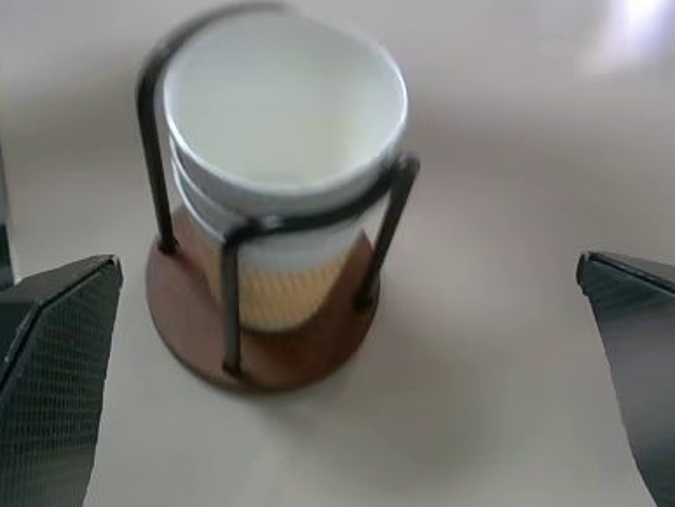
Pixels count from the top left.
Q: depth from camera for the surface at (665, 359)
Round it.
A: Judging by eye, the surface at (665, 359) is 0.08 metres from the camera.
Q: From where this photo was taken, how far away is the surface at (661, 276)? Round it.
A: In camera coordinates, the surface at (661, 276) has a depth of 0.09 metres.
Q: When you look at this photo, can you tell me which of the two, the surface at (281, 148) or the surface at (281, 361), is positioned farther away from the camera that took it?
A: Out of the surface at (281, 148) and the surface at (281, 361), the one further from the camera is the surface at (281, 361).
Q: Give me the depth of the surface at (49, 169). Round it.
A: The distance from the camera to the surface at (49, 169) is 0.33 metres.
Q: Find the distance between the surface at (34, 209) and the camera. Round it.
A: The depth of the surface at (34, 209) is 0.32 metres.
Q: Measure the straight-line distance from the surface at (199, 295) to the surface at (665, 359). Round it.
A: From the surface at (199, 295) to the surface at (665, 359) it is 0.24 metres.
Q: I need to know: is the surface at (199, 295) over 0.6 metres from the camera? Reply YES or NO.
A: NO
